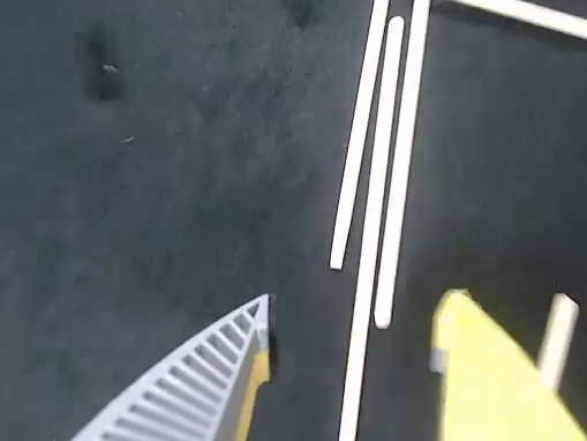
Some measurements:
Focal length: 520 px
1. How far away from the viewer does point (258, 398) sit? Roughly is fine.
20 centimetres.
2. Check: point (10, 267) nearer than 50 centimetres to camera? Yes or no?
Yes
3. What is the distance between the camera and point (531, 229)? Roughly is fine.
Roughly 20 centimetres from the viewpoint.
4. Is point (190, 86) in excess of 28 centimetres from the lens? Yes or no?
No
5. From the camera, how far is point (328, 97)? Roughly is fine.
It's about 22 centimetres away.
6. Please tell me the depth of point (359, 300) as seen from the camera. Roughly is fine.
Approximately 20 centimetres.
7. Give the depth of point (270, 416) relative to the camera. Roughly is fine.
It's 20 centimetres away.
